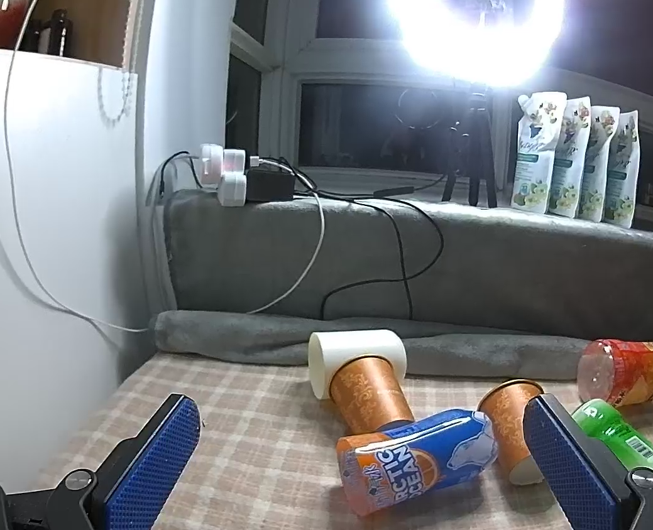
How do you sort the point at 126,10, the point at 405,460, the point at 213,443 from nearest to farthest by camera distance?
the point at 405,460
the point at 213,443
the point at 126,10

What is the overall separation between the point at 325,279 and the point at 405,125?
0.880 meters

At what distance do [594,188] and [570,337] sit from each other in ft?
0.986

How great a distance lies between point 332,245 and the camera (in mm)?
490

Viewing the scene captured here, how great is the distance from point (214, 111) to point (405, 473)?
0.721 meters

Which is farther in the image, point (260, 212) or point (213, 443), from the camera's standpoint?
point (260, 212)

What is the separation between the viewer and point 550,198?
611 millimetres

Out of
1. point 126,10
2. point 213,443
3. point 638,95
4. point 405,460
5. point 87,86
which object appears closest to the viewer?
point 405,460

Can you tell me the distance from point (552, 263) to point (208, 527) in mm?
487

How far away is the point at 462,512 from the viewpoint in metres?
0.253

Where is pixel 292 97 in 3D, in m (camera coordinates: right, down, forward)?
(-0.118, -0.545, 1.174)

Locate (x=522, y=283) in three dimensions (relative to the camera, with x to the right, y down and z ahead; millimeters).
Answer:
(255, 22, 459)

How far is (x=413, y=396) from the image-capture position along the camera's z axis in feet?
1.376

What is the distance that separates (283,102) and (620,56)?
1.219m

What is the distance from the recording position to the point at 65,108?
0.347m

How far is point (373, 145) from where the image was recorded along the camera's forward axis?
48.55 inches

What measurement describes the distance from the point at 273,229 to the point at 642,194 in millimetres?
1386

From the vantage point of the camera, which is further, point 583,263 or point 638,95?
point 638,95

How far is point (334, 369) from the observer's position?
378mm

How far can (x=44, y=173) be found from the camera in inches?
13.20

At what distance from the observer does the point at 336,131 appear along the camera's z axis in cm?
123.5

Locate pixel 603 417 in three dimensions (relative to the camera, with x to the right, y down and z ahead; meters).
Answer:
(0.245, 0.135, 0.261)

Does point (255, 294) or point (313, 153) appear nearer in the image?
point (255, 294)
